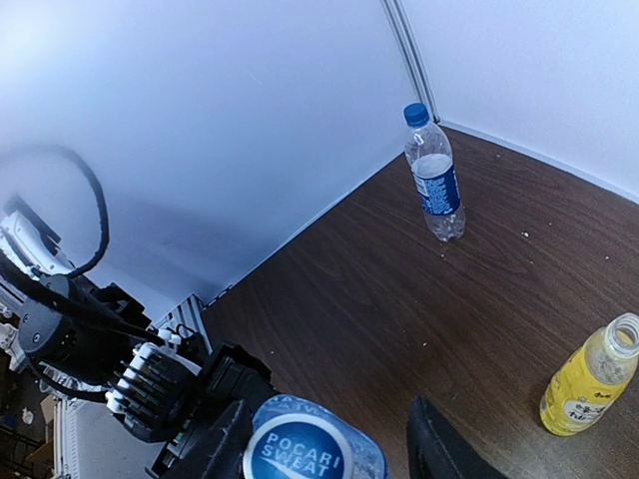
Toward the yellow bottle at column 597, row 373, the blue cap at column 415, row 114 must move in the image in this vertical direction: down.
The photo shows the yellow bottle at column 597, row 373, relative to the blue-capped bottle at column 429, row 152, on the right.
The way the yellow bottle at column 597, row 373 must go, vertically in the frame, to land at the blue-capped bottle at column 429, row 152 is up.
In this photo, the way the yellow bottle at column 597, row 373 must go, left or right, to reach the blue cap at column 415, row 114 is left.
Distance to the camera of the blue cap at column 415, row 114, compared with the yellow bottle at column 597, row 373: farther.
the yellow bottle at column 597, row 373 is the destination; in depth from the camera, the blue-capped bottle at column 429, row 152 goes closer
